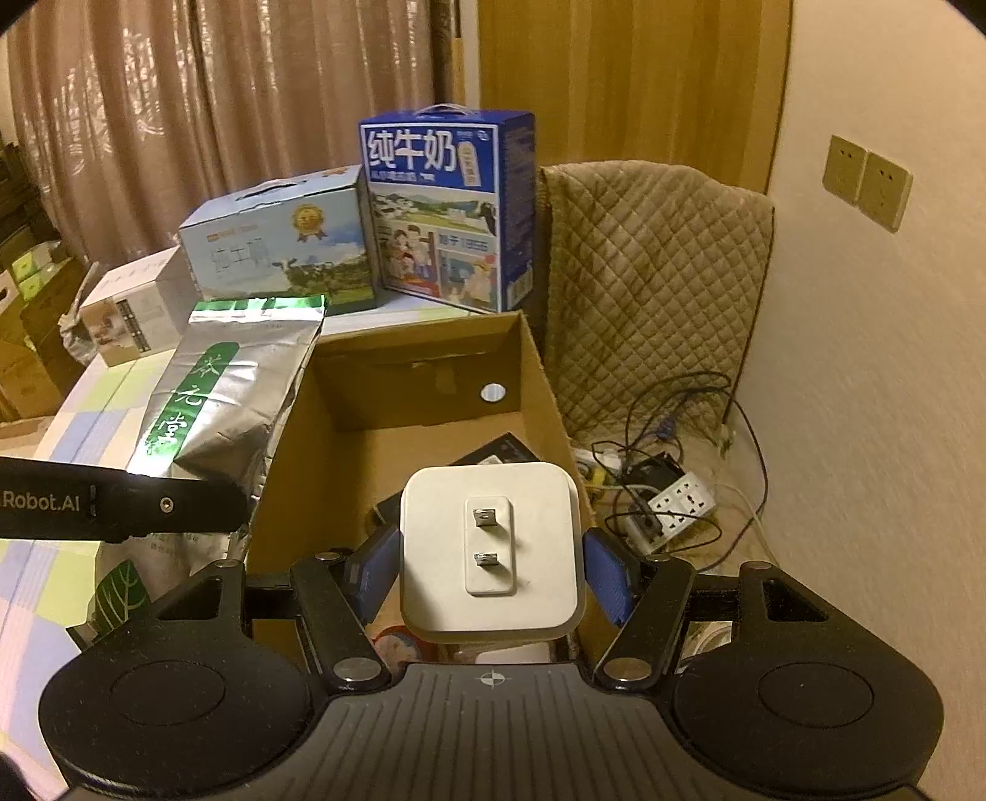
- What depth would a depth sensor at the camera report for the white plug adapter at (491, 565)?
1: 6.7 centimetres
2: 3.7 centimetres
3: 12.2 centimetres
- 3
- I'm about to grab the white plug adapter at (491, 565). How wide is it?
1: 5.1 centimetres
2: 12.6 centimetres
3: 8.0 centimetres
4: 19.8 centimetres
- 1
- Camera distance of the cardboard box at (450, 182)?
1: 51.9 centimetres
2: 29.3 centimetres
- 1
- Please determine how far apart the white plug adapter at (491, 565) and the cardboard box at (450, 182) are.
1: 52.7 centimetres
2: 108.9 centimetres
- 1
